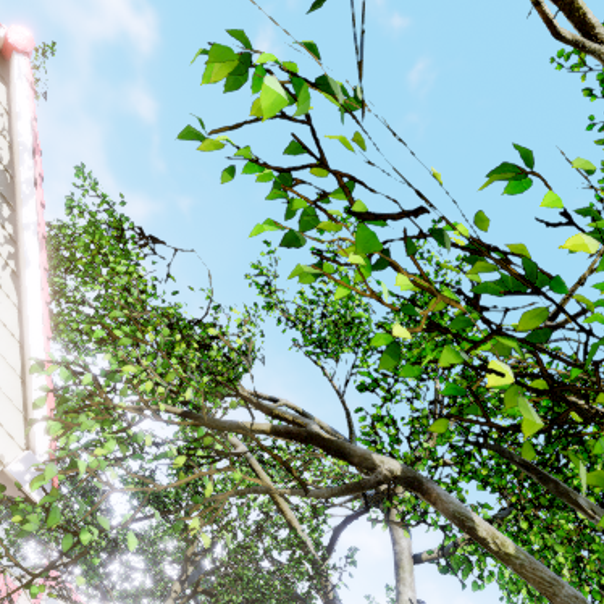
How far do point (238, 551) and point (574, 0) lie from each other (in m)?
11.8

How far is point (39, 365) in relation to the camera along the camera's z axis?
170 inches

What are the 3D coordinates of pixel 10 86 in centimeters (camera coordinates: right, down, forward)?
(-373, -273, 627)

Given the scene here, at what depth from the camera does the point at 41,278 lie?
6.08 m

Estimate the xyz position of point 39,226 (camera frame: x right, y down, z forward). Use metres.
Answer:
(-3.17, -0.89, 5.84)

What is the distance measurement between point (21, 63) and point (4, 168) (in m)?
1.36

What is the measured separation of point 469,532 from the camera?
5.53 meters

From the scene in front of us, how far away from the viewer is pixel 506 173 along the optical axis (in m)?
2.46

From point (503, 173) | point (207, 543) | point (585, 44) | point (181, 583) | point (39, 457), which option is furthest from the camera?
point (181, 583)

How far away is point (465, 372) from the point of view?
9897mm

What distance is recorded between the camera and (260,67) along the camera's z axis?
2.56m

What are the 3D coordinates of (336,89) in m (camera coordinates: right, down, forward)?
(0.08, -0.57, 1.50)

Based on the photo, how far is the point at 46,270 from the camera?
596cm

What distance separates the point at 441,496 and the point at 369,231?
4.98 m

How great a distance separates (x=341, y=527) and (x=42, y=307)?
11.9m

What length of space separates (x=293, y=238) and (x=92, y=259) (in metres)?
14.7

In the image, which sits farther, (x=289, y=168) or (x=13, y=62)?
(x=13, y=62)

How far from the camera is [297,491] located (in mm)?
6061

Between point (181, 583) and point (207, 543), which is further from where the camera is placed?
point (181, 583)

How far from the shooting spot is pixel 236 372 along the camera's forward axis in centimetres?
1492

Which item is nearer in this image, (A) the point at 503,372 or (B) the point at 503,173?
(A) the point at 503,372

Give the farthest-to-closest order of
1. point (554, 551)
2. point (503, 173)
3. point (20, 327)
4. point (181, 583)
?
point (181, 583)
point (554, 551)
point (20, 327)
point (503, 173)

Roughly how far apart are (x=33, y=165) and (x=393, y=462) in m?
5.59
